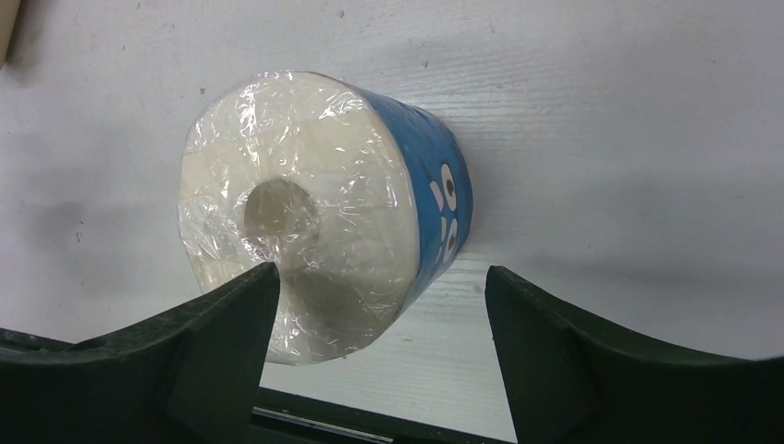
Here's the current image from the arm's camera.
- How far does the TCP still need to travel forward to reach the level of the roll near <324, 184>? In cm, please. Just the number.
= 1.5
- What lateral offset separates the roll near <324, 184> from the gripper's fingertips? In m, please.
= left 0.019
